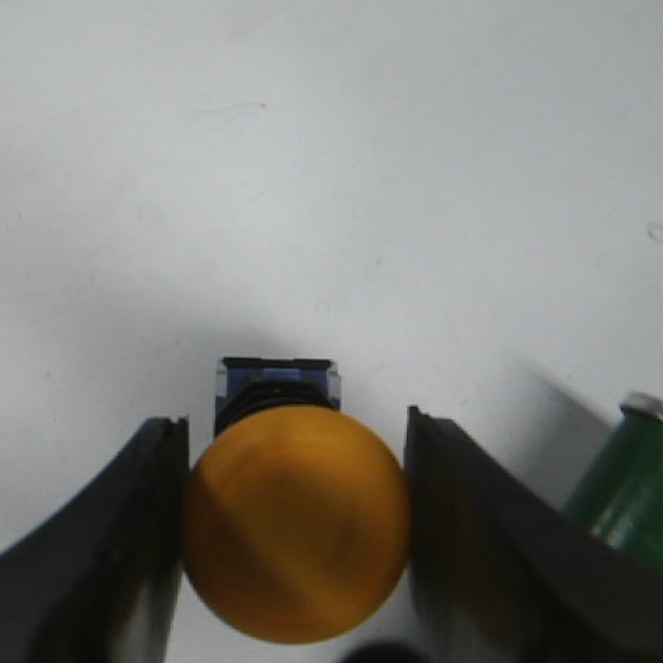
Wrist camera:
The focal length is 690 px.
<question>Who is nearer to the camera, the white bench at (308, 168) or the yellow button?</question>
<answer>yellow button</answer>
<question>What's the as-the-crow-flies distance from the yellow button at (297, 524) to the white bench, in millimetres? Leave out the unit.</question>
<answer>156</answer>
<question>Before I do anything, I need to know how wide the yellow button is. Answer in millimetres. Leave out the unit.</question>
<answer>37</answer>
